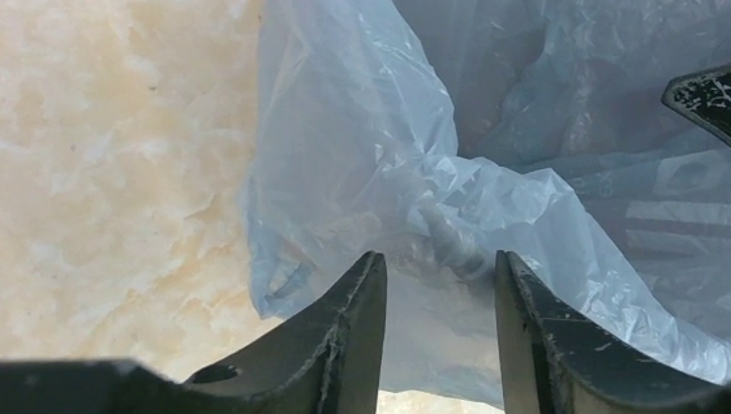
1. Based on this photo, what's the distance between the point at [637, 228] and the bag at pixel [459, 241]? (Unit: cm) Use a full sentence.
Measured point to point, the point at [637, 228] and the bag at pixel [459, 241] are 17.5 centimeters apart.
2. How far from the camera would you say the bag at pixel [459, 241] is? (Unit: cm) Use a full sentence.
The range from the camera to the bag at pixel [459, 241] is 14.1 centimeters.
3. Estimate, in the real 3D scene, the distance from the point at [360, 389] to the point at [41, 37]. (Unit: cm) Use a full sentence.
From the point at [360, 389] to the point at [41, 37] it is 37.7 centimeters.
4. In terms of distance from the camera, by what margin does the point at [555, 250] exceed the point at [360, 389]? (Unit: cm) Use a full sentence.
The front-to-back separation from the point at [360, 389] back to the point at [555, 250] is 4.8 centimeters.
